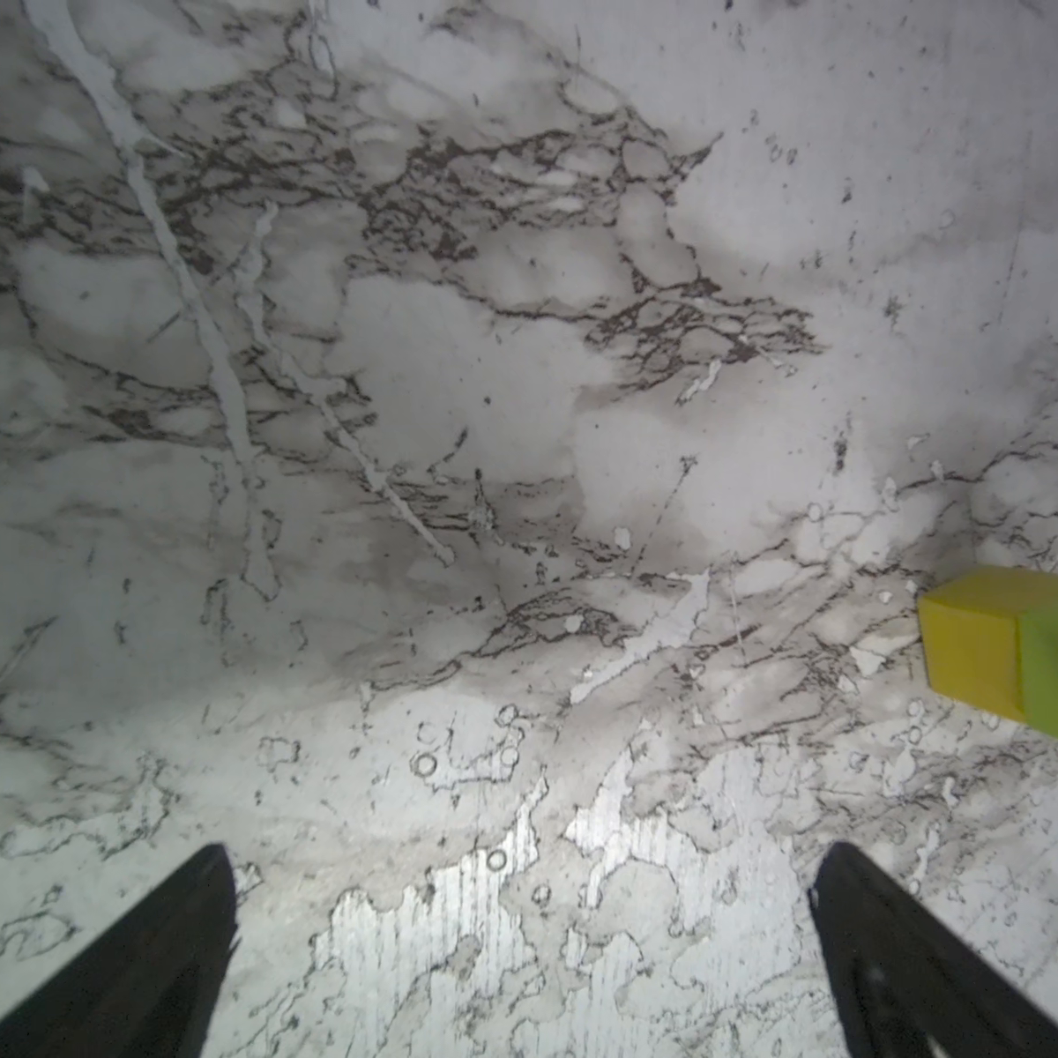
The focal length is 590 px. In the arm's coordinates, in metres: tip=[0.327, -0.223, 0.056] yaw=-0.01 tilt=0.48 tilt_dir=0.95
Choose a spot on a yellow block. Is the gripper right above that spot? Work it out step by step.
Yellow block: pixel (969, 611)
Where the gripper would land: (453, 752)
Offset right in the image ≈ 0.141 m
Offset up in the image ≈ 0.028 m
Image right, in the arm's axes = (cos(yaw), sin(yaw)) = (cos(-0.01), sin(-0.01)) = (1.000, -0.010)
Image up, in the arm's axes = (-sin(yaw), cos(yaw)) = (0.010, 1.000)
Move = offset right × image right + offset up × image up = 0.141 × (1.000, -0.010) + 0.028 × (0.010, 1.000) = (0.141, 0.027) m
Goal = tip + move = (0.327, -0.223) + (0.141, 0.027) = (0.468, -0.196) m
Distance to move = √(0.141² + 0.027²) = 0.144 m
Lined up (within 0.02 m)? 0.144 ≥ 0.02, so no
